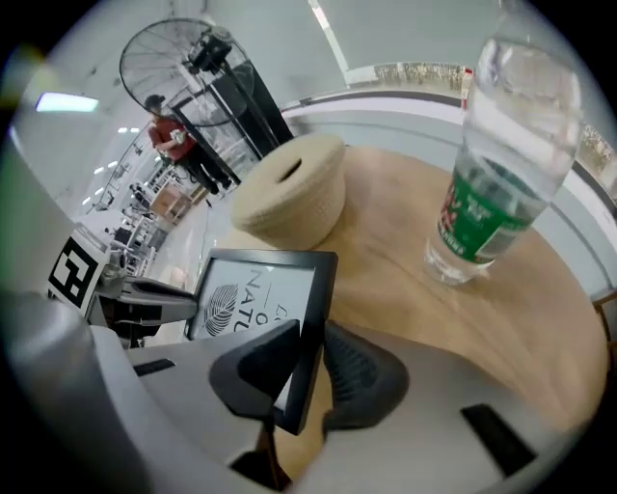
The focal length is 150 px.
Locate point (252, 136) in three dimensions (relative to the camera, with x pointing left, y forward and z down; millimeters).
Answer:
(592, 1218, -1123)

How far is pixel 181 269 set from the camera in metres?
1.691

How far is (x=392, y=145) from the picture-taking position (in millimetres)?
807

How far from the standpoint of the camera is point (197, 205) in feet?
9.221

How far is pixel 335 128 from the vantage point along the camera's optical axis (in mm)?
1103

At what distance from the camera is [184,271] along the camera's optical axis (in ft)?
5.377

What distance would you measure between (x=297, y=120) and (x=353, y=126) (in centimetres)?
86.7

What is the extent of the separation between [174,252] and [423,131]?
141.37 inches

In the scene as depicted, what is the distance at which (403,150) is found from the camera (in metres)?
0.771

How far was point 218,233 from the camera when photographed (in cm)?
164.5

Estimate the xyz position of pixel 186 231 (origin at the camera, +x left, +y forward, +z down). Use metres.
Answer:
(2.391, 2.323, -0.317)

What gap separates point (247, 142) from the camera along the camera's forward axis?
126.4cm

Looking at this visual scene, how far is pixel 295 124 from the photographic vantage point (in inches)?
59.62

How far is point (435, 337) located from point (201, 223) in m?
2.802

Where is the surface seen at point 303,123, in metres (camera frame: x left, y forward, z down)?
(0.085, 1.369, -1.412)

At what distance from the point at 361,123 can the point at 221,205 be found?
2165 mm

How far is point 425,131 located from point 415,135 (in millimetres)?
80
